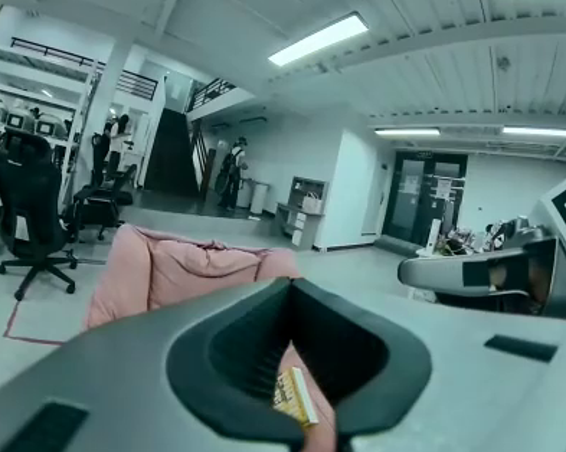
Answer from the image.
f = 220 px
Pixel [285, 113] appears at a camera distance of 4.45m.
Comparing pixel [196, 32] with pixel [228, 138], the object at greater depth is pixel [228, 138].
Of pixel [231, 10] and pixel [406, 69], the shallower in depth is pixel [231, 10].
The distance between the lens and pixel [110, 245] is 2.17m.
